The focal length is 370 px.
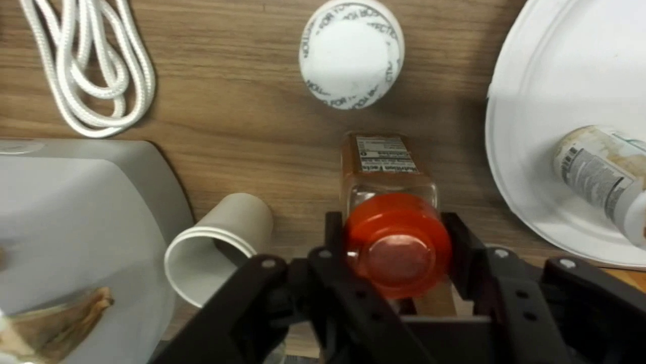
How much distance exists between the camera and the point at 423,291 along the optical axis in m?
0.15

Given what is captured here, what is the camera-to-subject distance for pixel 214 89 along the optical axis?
0.793ft

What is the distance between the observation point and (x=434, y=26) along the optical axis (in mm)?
210

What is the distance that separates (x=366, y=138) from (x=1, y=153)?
8.97 inches

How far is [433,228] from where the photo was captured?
14.0 centimetres

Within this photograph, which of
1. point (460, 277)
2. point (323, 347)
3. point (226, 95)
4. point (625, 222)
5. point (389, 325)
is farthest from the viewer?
point (226, 95)

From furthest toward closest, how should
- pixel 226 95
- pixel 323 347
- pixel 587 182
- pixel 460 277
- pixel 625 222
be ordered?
pixel 226 95 → pixel 587 182 → pixel 625 222 → pixel 460 277 → pixel 323 347

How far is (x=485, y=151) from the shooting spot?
0.24 meters

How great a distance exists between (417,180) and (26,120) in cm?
28.1

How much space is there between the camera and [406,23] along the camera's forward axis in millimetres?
211

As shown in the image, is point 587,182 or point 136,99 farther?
point 136,99

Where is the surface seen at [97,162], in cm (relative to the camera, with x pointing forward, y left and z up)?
(21.9, 13.4, 1.3)

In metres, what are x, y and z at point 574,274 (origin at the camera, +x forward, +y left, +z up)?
(0.112, -0.076, -0.027)

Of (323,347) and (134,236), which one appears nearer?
(323,347)

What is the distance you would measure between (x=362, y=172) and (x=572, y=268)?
0.285ft

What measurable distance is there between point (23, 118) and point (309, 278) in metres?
0.27

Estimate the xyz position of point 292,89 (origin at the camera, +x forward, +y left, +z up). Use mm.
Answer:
(236, 20, 60)

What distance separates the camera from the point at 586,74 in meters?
0.21

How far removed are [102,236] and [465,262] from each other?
0.18 meters

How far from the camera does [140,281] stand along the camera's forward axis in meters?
0.21

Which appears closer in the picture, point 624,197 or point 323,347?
point 323,347

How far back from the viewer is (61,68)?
22.3 cm

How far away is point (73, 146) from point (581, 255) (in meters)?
0.34
